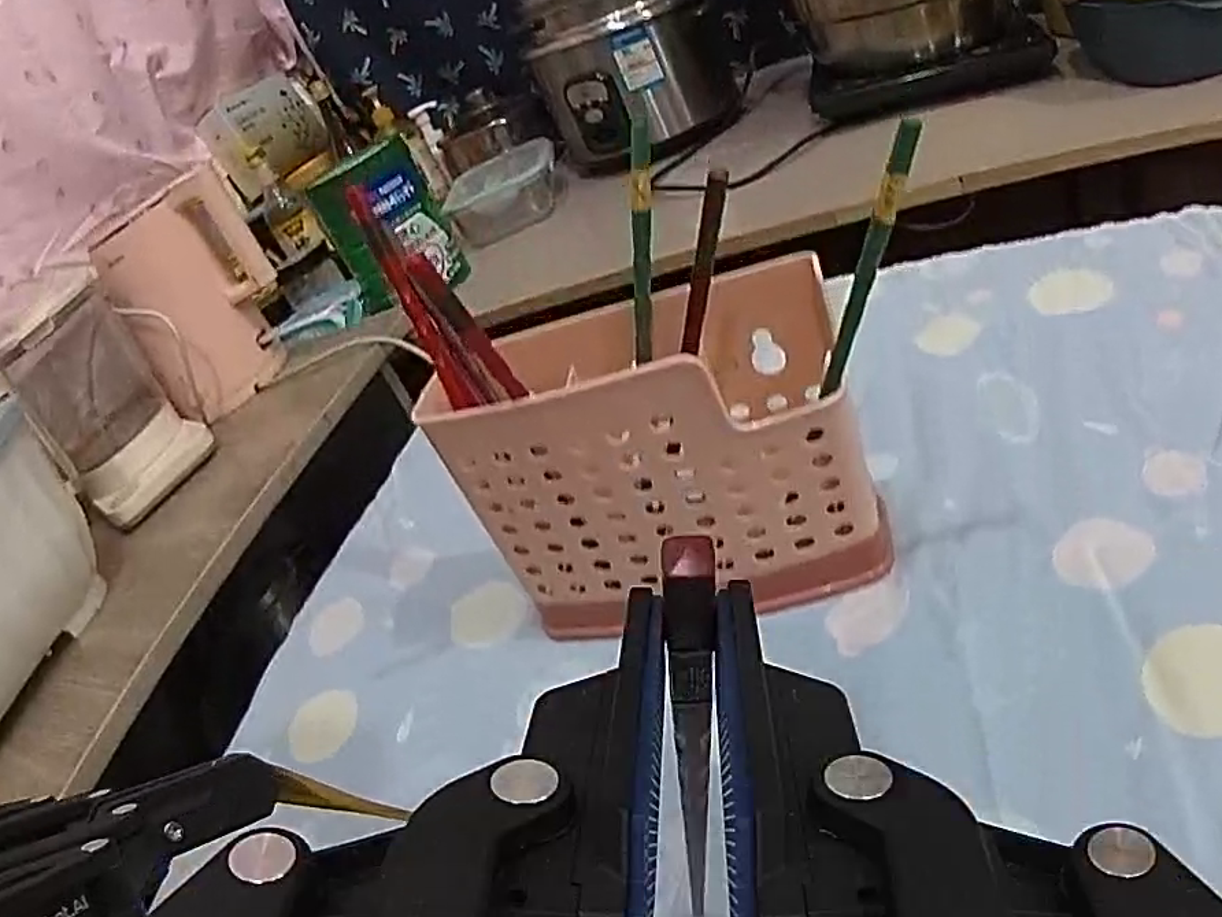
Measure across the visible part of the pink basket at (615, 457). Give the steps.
Actual size ≈ 17.8 cm
Opposite edges: (478, 515), (853, 413)
Apparent size = √((853 - 478)² + (515 - 413)²) = 389 px
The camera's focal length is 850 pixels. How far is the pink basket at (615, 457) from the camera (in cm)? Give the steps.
Depth = focal length × actual size / apparent size = 850 × 17.8 / 389 = 38.9 cm
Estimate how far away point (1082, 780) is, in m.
0.266
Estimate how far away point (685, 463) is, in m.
0.357
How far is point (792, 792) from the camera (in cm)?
7.7
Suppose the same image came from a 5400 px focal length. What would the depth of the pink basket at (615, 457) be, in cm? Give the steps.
Depth = focal length × actual size / apparent size = 5400 × 17.8 / 389 = 247.1 cm
